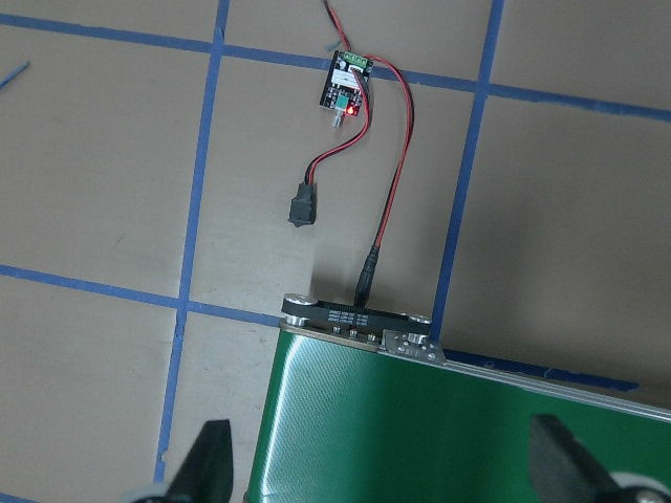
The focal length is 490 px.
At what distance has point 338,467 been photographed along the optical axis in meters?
0.388

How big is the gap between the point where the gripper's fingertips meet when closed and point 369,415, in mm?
233

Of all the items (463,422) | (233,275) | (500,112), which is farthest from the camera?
(233,275)

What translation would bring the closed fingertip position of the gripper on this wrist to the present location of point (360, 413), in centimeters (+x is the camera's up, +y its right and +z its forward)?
(-6.9, 0.5, 22.3)

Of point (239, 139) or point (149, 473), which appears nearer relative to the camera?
point (239, 139)

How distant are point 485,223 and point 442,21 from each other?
0.181 meters

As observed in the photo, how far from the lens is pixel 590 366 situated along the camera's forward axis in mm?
436

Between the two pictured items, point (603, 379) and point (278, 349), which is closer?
point (278, 349)

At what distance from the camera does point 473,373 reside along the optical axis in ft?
1.236

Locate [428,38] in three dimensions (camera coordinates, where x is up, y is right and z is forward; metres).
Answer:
(0.189, 0.079, 0.426)

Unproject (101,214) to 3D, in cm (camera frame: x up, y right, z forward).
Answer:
(3.8, -22.8, 46.7)

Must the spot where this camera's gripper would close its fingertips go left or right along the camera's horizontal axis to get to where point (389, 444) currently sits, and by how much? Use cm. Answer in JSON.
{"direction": "right", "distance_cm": 2.8}

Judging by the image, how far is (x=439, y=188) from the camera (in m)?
0.435

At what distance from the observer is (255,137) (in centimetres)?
44.7

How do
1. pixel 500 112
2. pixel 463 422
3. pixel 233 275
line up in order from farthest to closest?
pixel 233 275
pixel 500 112
pixel 463 422

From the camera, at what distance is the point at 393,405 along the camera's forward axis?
38.0 cm

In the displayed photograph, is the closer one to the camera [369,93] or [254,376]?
[369,93]

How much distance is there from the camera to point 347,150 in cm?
44.0

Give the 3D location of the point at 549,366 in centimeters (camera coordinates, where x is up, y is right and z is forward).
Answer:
(-10.2, 19.1, 43.9)

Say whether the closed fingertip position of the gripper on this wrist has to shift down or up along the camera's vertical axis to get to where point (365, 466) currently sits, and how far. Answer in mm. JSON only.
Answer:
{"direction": "down", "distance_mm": 112}

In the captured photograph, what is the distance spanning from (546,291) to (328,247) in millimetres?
199

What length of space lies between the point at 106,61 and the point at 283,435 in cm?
37.4

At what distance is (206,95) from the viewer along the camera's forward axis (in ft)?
1.469

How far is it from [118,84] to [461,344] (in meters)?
0.399

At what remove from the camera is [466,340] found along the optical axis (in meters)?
0.444

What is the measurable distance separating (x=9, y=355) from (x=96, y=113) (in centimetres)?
25.8

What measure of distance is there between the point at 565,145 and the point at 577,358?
19.0cm
